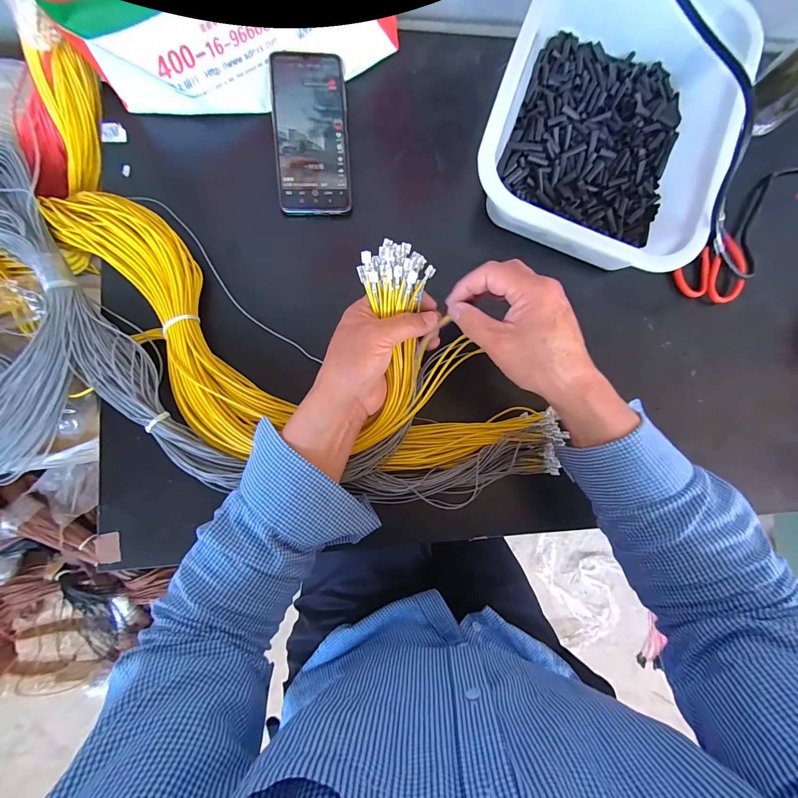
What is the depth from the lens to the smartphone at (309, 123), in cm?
38.6
